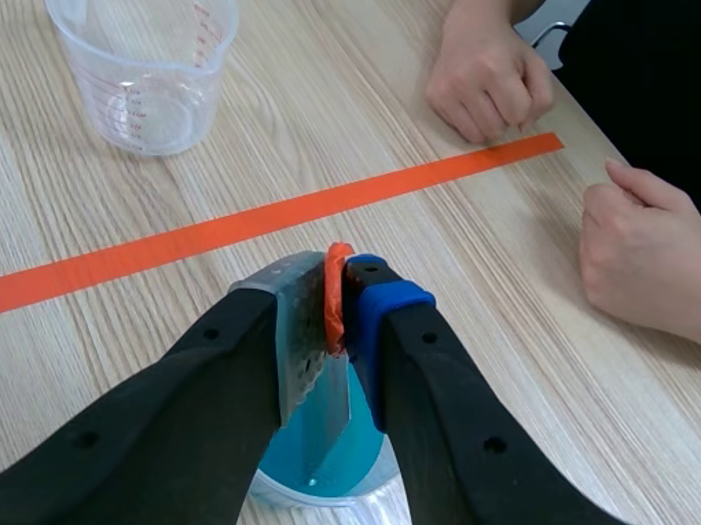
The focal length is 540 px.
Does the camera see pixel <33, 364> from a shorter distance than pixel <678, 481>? yep
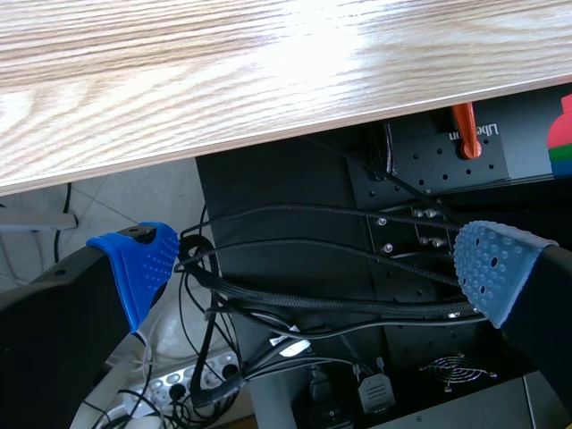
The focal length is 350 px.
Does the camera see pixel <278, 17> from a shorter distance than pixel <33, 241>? yep
